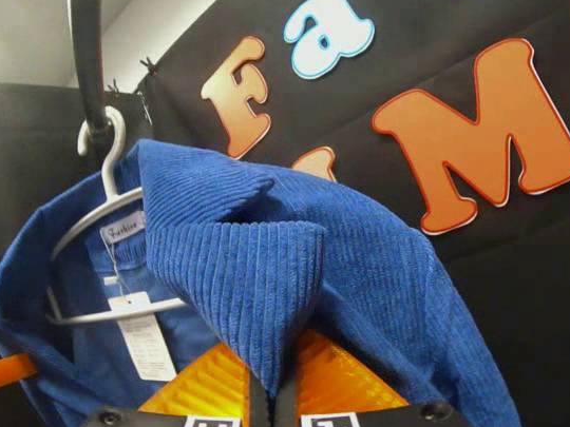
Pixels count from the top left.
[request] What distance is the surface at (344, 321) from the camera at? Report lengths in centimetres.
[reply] 14.3 centimetres
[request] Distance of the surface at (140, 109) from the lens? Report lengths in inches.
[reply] 47.2 inches
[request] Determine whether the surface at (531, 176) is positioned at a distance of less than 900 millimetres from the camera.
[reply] Yep
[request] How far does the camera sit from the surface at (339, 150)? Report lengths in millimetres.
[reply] 726 millimetres
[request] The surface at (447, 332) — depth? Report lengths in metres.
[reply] 0.141 metres
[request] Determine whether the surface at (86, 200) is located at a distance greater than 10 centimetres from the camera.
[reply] Yep
